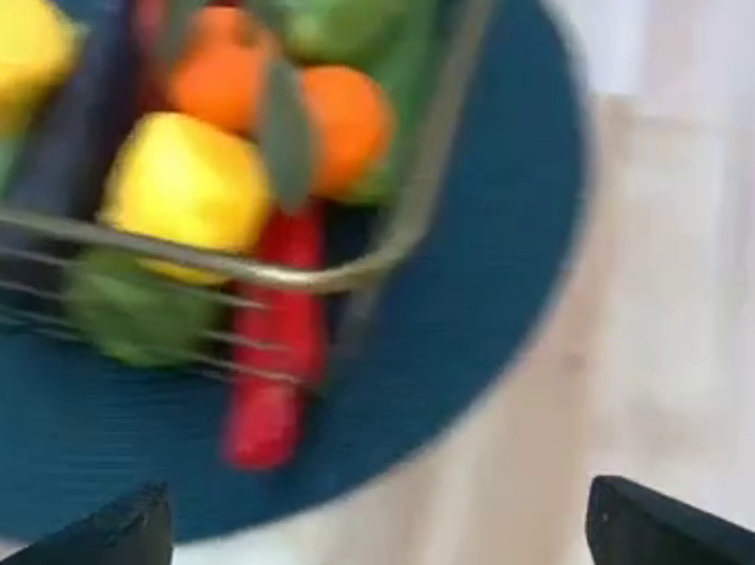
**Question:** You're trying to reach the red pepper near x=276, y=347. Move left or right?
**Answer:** left

